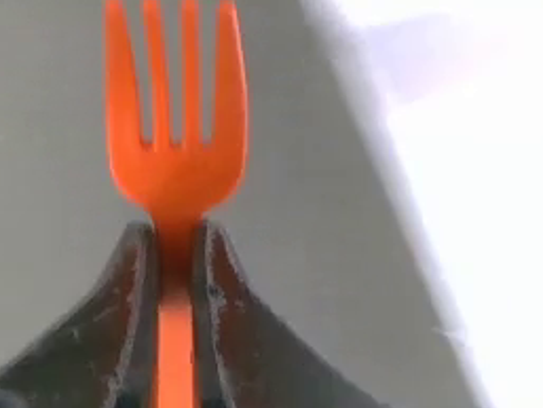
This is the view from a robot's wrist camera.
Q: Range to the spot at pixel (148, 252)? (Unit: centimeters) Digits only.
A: 12.8
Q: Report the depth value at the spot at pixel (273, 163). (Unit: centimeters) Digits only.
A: 24.2
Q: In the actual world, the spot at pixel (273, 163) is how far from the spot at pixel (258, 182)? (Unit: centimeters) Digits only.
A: 0.7
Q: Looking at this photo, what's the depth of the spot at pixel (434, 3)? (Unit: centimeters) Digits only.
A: 22.3
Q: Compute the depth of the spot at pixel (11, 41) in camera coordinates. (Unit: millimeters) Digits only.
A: 213
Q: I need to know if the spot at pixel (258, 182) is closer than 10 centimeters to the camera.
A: no
